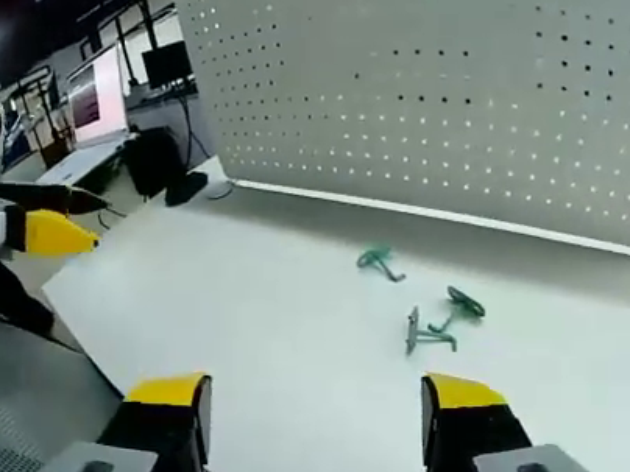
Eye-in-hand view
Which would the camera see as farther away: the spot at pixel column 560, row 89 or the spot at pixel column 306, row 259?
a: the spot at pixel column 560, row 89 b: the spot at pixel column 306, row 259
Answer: b
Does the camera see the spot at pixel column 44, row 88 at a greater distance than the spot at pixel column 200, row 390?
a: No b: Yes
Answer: b
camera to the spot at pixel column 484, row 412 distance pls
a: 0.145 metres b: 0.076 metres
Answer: b
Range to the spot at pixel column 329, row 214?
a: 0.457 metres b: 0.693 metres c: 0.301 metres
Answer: a
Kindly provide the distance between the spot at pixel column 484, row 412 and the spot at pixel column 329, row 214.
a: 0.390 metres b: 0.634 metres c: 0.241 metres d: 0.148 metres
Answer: a
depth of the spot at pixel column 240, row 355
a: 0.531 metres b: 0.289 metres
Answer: b
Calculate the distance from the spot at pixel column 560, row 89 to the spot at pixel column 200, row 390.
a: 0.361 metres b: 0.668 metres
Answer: a
